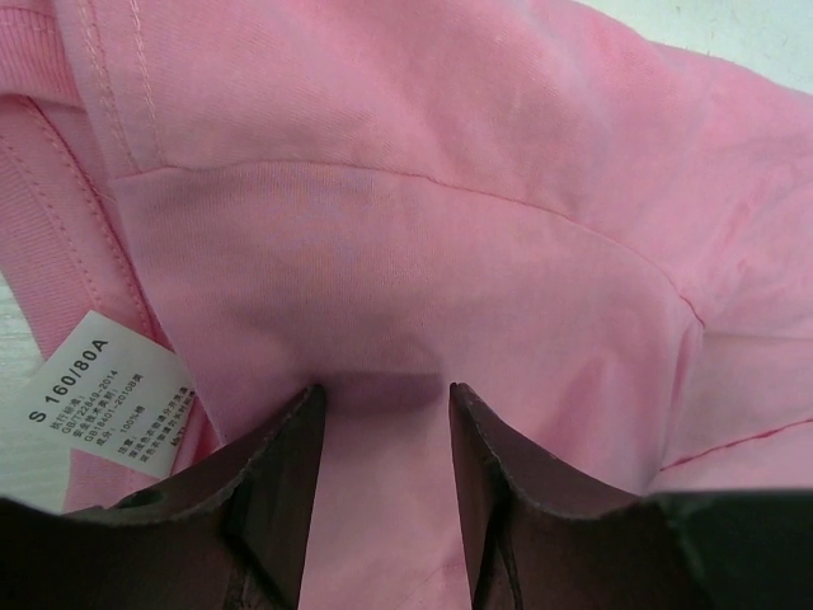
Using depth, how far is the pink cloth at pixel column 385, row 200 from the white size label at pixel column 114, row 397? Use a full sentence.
The real-world distance between the pink cloth at pixel column 385, row 200 and the white size label at pixel column 114, row 397 is approximately 8.3 centimeters.

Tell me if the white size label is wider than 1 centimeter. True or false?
true

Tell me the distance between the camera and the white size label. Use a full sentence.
The depth of the white size label is 11.7 centimeters.

